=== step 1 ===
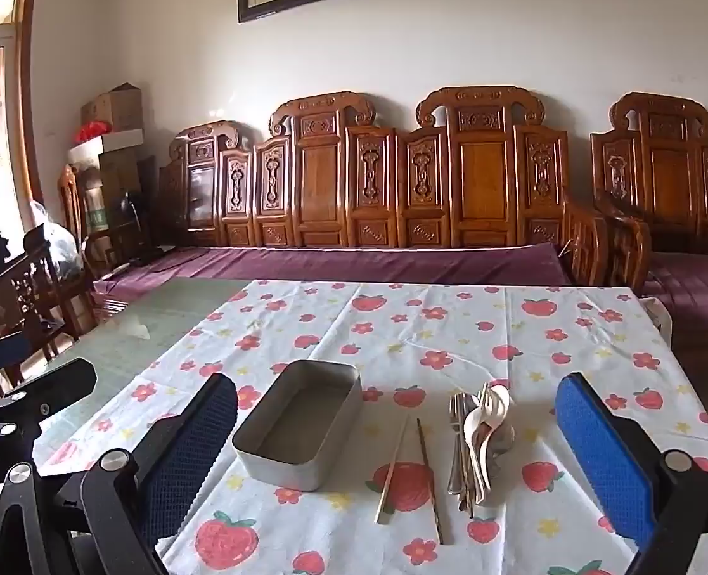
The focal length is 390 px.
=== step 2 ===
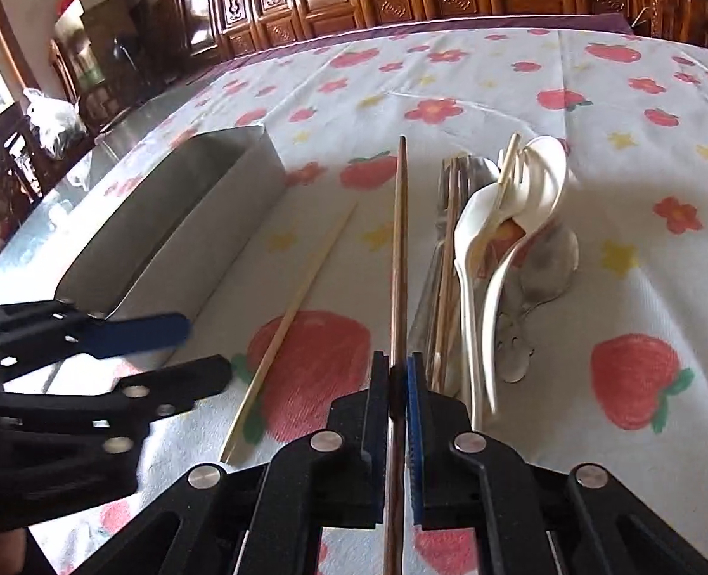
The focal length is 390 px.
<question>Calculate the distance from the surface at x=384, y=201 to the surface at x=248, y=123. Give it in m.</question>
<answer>Approx. 0.30 m</answer>
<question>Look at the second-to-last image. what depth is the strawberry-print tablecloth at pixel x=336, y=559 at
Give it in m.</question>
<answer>Approx. 0.34 m</answer>
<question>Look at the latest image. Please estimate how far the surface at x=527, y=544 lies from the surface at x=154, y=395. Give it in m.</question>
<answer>Approx. 0.13 m</answer>
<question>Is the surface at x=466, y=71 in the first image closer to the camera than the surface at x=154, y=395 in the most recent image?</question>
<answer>No</answer>
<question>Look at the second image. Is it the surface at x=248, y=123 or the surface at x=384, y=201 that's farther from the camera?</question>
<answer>The surface at x=248, y=123</answer>
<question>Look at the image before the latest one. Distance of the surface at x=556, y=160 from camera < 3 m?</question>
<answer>Yes</answer>
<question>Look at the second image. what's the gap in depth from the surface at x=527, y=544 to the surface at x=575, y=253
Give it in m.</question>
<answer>Approx. 0.13 m</answer>
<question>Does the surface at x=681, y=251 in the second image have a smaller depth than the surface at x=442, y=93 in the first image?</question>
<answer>Yes</answer>
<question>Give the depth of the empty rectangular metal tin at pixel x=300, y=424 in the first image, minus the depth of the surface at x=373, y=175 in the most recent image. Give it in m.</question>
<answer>0.26 m</answer>
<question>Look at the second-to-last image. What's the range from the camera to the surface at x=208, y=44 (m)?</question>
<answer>Approx. 1.69 m</answer>
